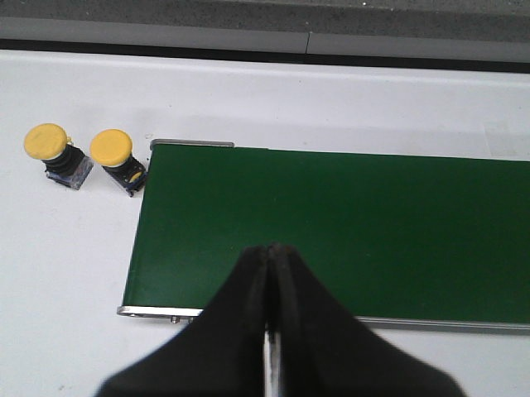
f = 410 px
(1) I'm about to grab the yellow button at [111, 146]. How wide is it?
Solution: ~3.6 cm
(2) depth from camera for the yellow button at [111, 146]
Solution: ~37.4 cm
